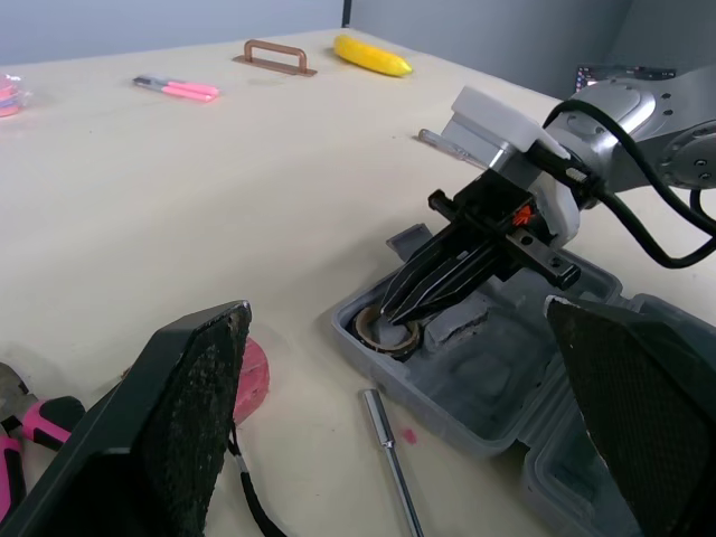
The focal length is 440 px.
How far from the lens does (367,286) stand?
300mm

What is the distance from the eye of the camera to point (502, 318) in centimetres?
28.5

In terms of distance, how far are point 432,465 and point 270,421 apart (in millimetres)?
81

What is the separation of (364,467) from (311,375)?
2.24 inches

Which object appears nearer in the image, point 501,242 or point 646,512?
point 646,512

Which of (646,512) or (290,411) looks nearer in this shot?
(646,512)

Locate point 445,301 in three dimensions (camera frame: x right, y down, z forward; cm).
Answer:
(4.7, 1.9, 24.7)

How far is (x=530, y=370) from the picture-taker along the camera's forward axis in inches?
10.01

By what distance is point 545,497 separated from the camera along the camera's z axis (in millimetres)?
186

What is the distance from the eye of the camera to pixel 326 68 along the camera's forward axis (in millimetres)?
704

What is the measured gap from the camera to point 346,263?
32.0 centimetres

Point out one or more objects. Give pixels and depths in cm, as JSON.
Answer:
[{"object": "roll", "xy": [386, 331], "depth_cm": 25.7}]

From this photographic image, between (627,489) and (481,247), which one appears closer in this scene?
(627,489)

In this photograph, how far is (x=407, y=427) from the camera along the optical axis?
22.2 centimetres

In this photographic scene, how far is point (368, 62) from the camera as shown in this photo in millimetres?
710

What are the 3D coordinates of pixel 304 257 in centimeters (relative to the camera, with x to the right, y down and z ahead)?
(-4.1, -0.7, 32.0)

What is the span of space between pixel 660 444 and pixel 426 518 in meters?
0.149

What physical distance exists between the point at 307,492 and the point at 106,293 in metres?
0.175
